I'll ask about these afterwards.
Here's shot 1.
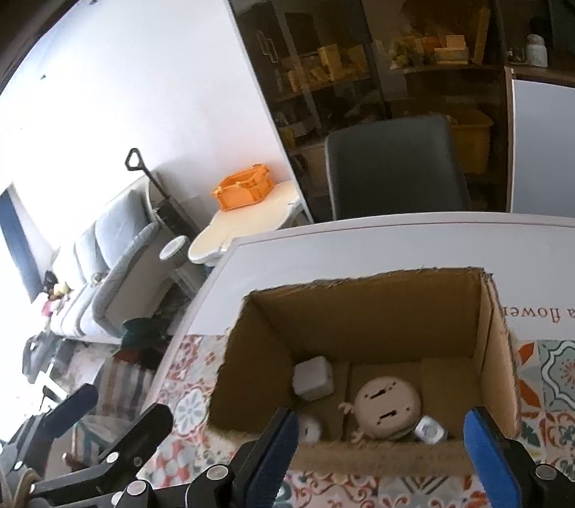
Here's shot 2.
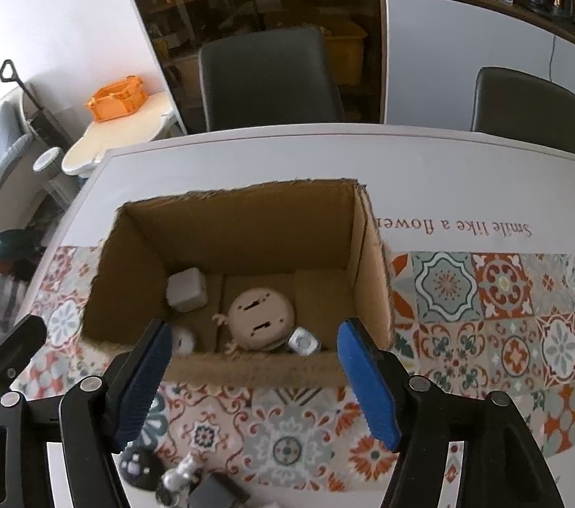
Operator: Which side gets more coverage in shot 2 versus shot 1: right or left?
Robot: right
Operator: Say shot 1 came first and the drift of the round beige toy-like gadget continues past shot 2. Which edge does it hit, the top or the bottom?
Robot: the top
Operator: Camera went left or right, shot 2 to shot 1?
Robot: left
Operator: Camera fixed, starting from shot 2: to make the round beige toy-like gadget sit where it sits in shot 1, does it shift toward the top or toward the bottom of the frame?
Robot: toward the bottom
